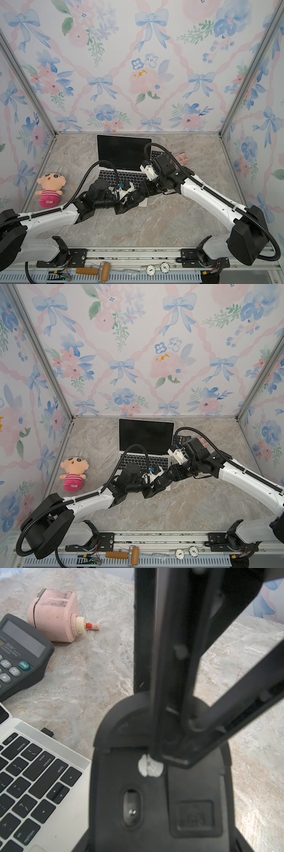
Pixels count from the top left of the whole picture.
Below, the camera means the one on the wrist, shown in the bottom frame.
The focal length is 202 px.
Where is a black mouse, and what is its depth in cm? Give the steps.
Position in the image: (160, 817)
Edge pixels: (91, 795), (233, 795)
Size in the image = 233 - 91 = 142 px
True size ≈ 5.1 cm
Distance from the camera = focal length × true size / size in the image = 202 × 5.1 / 142 = 7.3 cm
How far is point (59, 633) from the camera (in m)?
0.337
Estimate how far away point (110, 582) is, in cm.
54.2
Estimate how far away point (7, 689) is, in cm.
26.7
